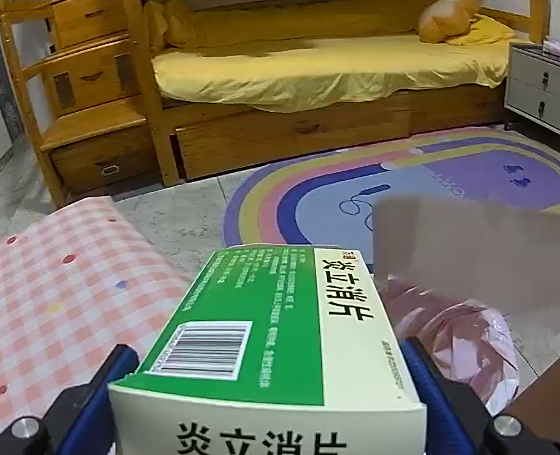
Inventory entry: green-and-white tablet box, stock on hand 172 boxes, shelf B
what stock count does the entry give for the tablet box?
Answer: 172 boxes
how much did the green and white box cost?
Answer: Can't tell the price from this photo.
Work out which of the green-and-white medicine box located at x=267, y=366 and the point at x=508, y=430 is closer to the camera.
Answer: The point at x=508, y=430.
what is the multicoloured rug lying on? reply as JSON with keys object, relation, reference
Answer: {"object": "multicoloured rug", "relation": "on", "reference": "grey tiled floor"}
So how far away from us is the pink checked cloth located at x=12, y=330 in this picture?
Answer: Approx. 11.0 inches.
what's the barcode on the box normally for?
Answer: scanning to identify the product
